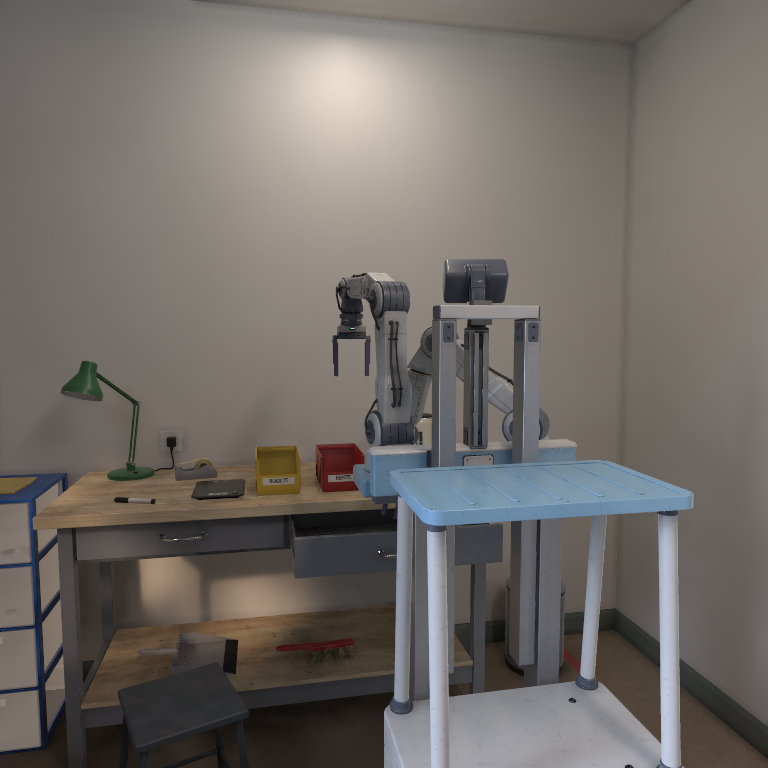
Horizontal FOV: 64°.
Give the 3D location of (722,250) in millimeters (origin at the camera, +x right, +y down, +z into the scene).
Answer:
(1231, -485, 2249)

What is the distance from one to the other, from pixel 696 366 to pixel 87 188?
8.003ft

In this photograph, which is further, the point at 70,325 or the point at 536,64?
the point at 536,64

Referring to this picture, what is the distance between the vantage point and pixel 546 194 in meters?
2.731

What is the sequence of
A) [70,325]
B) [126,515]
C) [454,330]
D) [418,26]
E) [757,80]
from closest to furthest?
[454,330], [126,515], [757,80], [70,325], [418,26]

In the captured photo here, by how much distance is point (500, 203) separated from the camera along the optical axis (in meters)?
2.693

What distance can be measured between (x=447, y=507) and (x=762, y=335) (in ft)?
5.315

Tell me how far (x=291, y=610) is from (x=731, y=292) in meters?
2.142

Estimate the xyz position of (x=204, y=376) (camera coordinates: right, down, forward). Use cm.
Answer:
(-72.8, -3.0, 250.8)

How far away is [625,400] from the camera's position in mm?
2864

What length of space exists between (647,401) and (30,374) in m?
2.534

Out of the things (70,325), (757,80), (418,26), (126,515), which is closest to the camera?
(126,515)

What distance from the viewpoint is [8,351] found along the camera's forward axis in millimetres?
2358

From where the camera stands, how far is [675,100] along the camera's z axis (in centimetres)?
248.5

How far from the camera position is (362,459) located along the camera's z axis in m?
2.136

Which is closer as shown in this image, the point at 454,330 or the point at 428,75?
the point at 454,330

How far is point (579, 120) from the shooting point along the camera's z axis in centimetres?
273.3

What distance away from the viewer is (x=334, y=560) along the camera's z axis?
180.6 cm

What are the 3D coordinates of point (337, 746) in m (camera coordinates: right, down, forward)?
(-0.161, 1.255, 2.141)

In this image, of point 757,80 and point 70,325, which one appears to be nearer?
point 757,80

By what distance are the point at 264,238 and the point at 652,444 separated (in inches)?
73.20

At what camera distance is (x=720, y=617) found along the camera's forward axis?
7.527ft

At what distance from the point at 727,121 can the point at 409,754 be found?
227.4 centimetres
